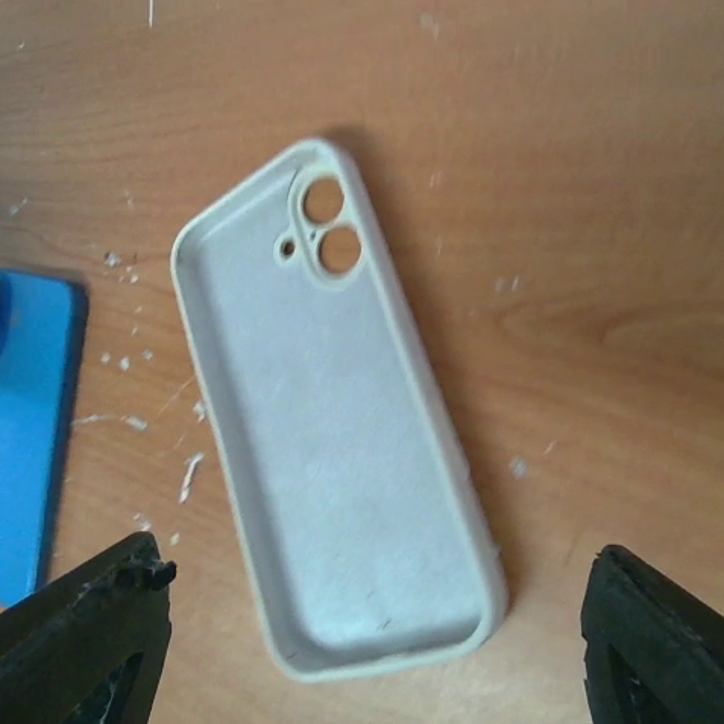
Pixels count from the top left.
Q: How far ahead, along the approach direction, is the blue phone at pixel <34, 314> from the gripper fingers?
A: Approximately 16.2 centimeters.
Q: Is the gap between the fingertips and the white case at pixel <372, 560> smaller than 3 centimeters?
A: No.
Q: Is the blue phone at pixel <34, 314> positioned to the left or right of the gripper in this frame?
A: Left.
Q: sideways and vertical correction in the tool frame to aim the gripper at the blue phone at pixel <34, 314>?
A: 14.8 centimeters to the left and 2.7 centimeters down.
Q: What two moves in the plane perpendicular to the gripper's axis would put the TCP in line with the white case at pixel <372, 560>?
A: 0.1 centimeters to the left and 5.8 centimeters down.
